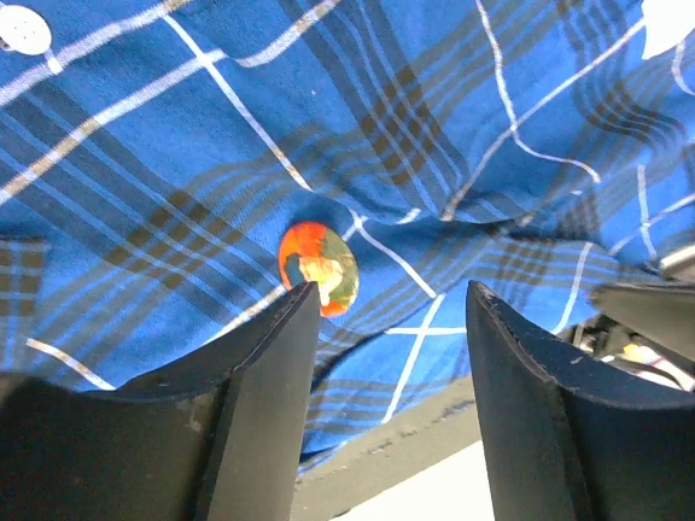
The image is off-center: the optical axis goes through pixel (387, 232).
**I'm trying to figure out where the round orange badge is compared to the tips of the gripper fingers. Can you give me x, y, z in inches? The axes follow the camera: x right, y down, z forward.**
(-1.3, -0.4, 2.2)

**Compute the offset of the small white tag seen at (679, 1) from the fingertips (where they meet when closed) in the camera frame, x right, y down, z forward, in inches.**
(6.2, -5.6, 4.0)

